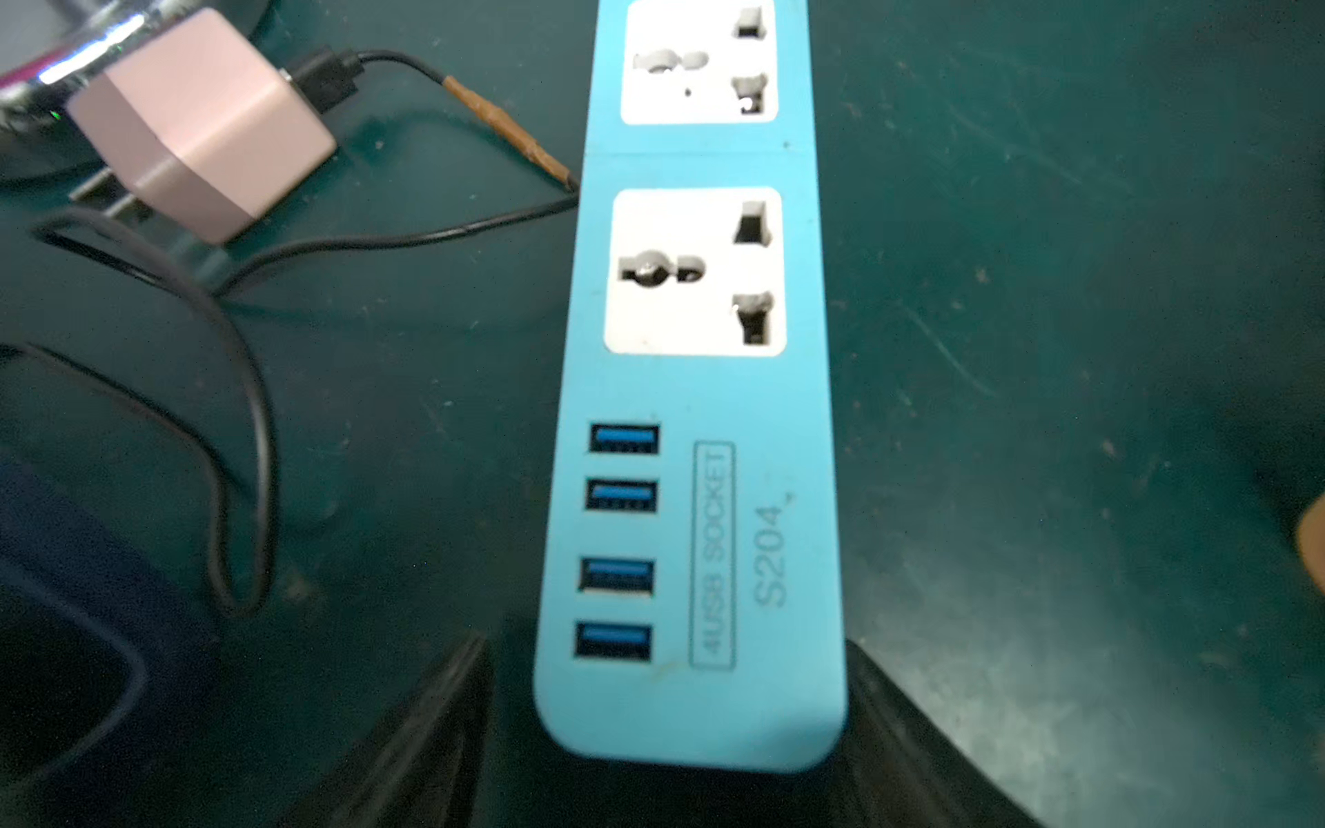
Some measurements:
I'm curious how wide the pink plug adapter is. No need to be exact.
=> 5 cm
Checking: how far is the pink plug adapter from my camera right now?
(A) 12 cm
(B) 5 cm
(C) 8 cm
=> A
